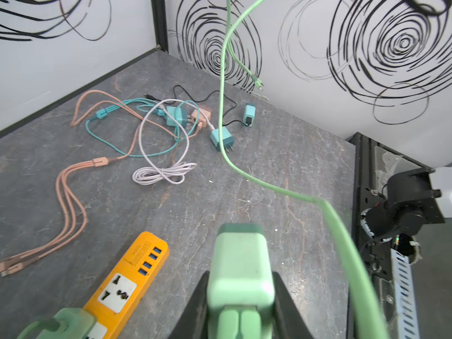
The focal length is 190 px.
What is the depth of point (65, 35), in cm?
42.5
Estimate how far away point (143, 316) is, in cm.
26.6
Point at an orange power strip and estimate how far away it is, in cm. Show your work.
Location: (115, 299)
Edges: (106, 278), (140, 299)
Span in the image = √((140 − 106)² + (299 − 278)²) = 40 px
Physical span ≈ 5.3 cm
Depth = focal length × physical span / span in the image = 190 × 5.3 / 40 = 25.2 cm
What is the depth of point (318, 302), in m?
0.324
